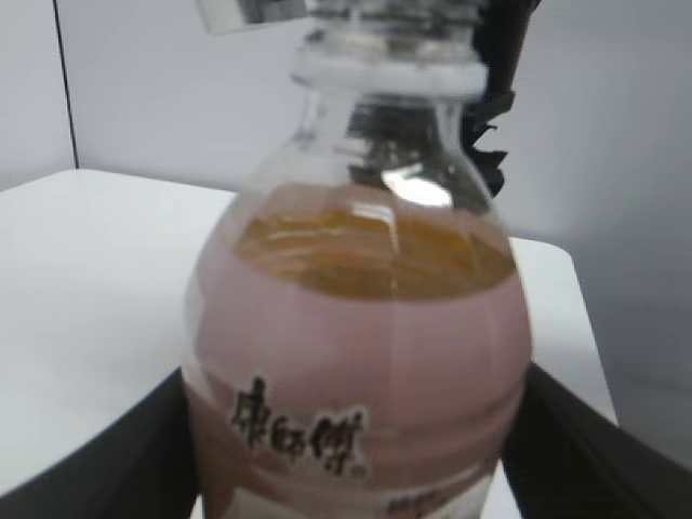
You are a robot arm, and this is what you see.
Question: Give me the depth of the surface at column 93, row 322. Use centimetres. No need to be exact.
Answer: The depth is 36 cm.

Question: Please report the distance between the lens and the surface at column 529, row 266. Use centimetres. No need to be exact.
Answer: Roughly 51 cm.

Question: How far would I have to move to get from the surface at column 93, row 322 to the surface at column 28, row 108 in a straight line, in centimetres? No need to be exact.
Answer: 39 cm or so.

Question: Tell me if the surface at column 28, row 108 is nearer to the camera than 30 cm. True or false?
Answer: False.

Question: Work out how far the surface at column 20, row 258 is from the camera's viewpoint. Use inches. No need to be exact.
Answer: Somewhere near 17 in.

